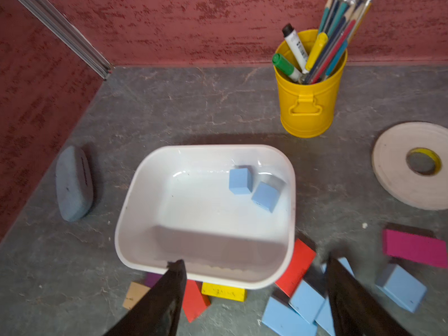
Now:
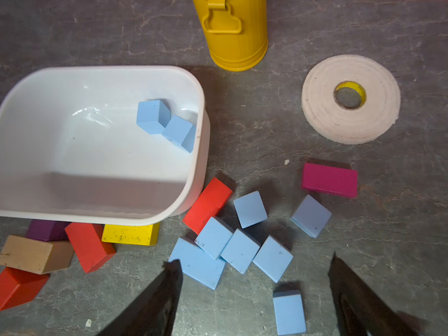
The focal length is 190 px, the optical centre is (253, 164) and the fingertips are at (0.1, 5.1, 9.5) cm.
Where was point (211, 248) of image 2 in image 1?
[305, 312]
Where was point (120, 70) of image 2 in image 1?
[219, 148]
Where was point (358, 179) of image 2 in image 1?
[446, 249]
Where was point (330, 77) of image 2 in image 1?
[400, 144]
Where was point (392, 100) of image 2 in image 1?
out of view
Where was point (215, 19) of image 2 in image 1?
[299, 106]
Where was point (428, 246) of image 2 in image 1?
out of view
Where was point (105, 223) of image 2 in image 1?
[217, 282]
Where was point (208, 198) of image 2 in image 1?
[295, 260]
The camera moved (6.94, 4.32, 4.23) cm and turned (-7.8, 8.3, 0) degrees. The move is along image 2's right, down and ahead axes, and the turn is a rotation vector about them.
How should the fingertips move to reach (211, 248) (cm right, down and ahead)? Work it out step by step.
Match in image 1: (305, 312)
Lens distortion: small
With the camera's turn undone = (305, 312) rotated by (7.8, -8.3, 0) degrees = (273, 271)
Disparity in x = 273 - 211 = 62 px
Pixels from centre = 273 - 253 = 20 px
Depth = (focal length × move right - pixels from centre × move ahead) / disparity = (190 × 6.94 - 20 × 4.23) / 62 = (1318.6 - 84.6) / 62 = 1234 / 62 = 19.9 cm
Right of the camera ≈ -4.4 cm
Down from the camera ≈ 8.2 cm
Offset = (right, down, depth) - fingertips = (-4.4, 8.2, 19.9) - (0.1, 5.1, 9.5) = (-4.5, 3.1, 10.4) cm
Would closing now pinch that exact spot? no
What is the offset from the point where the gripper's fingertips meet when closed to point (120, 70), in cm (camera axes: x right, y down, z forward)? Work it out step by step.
Match in image 1: (219, 148)
Lens distortion: small
With the camera's turn undone = (219, 148) rotated by (7.8, -8.3, 0) degrees = (189, 120)
Disparity in x = 189 - 120 = 69 px
Pixels from centre = 189 - 253 = -64 px
Depth = (focal length × move right - pixels from centre × move ahead) / disparity = (190 × 6.94 - (-64) × 4.23) / 69 = (1318.6 - (-270.72)) / 69 = 1589.32 / 69 = 23.0 cm
Right of the camera ≈ -16.2 cm
Down from the camera ≈ -10.7 cm
Offset = (right, down, depth) - fingertips = (-16.2, -10.7, 23.0) - (0.1, 5.1, 9.5) = (-16.3, -15.8, 13.5) cm
Would closing now pinch that exact spot? no
